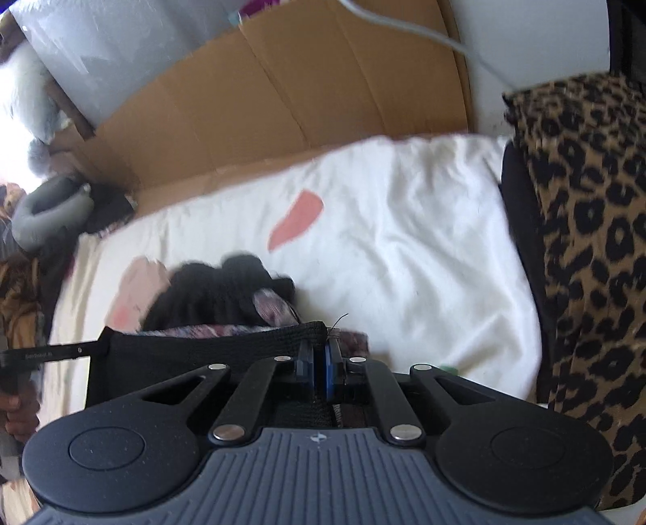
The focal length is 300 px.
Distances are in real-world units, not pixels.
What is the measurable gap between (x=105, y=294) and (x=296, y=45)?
0.463 m

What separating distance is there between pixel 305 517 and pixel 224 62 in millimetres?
427

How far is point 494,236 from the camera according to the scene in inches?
8.38

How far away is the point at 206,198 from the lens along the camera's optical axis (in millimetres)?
433

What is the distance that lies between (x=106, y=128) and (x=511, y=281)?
2.465 ft

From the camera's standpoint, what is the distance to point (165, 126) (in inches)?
17.55

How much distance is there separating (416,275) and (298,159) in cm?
26.4

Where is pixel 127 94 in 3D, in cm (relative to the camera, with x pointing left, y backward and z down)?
(37.6, -42.3, -33.1)

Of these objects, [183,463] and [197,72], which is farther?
[197,72]

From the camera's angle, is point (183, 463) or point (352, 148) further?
point (352, 148)

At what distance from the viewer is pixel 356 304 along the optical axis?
23.5 centimetres

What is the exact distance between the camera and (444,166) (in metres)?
0.259

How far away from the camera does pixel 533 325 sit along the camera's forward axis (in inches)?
6.34

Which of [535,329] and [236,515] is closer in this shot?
[236,515]

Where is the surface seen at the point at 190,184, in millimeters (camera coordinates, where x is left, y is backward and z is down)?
(255, -529, -152)

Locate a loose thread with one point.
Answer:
(341,319)

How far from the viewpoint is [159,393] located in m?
0.070

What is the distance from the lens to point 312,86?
30.9 centimetres
